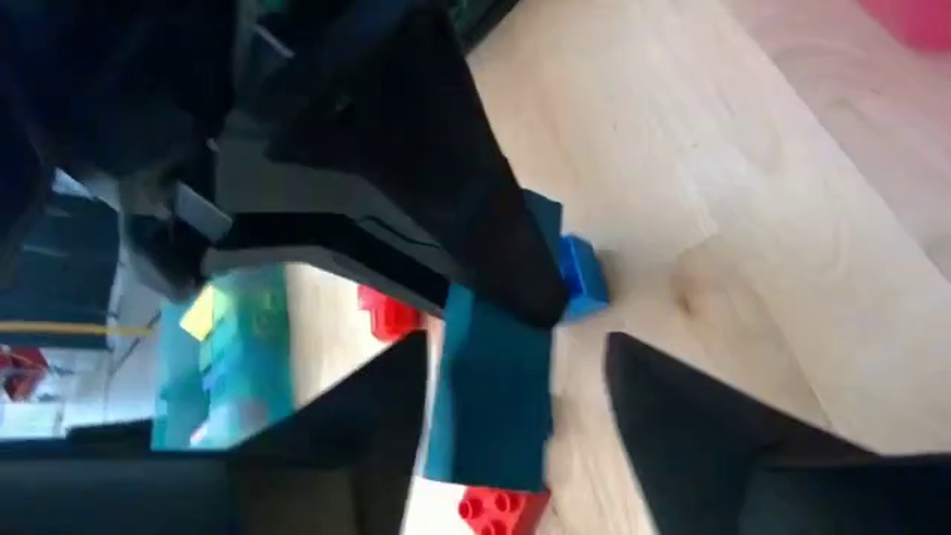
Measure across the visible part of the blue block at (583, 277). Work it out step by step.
Physical size ~ 3.4 cm
Opposite edges: (580, 239), (586, 316)
Size in pixels = sqrt((586 - 580)**2 + (316 - 239)**2) = 77 px
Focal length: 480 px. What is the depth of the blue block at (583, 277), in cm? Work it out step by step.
Depth = focal length * physical size / size in pixels = 480 * 3.4 / 77 = 21.2 cm
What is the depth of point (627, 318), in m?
0.21
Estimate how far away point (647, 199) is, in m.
0.22
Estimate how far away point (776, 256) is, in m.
0.17
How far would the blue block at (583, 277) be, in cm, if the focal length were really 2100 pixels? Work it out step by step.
Depth = focal length * physical size / size in pixels = 2100 * 3.4 / 77 = 92.7 cm
